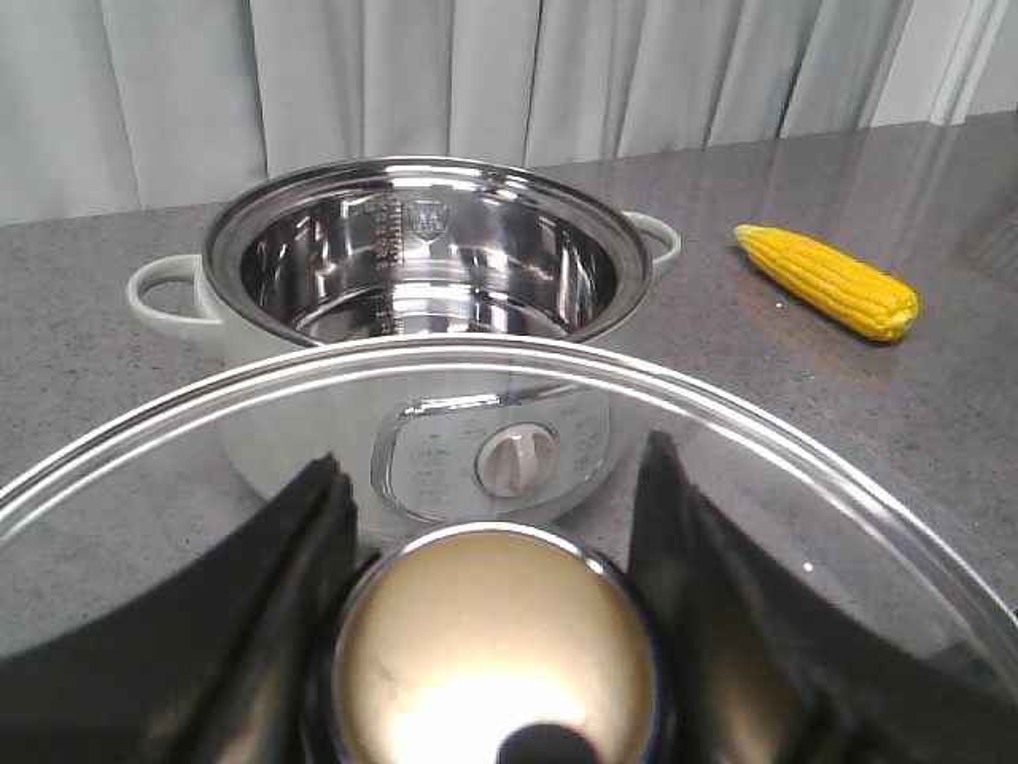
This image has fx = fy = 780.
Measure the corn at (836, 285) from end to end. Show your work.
Physical size ≈ 17.7 cm
Endpoints: (735, 235), (912, 323)
Size in the image = √((912 − 735)² + (323 − 235)²) = 198 px
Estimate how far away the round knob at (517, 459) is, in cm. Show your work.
Physical size ≈ 3.8 cm
Endpoints: (480, 478), (555, 441)
Size in the image = √((555 − 480)² + (478 − 441)²) = 84 px
Depth = focal length × physical size / size in the image = 780 × 3.8 / 84 = 35.3 cm
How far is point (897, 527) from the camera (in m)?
0.167
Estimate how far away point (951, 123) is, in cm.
116.2
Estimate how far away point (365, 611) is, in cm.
9.6
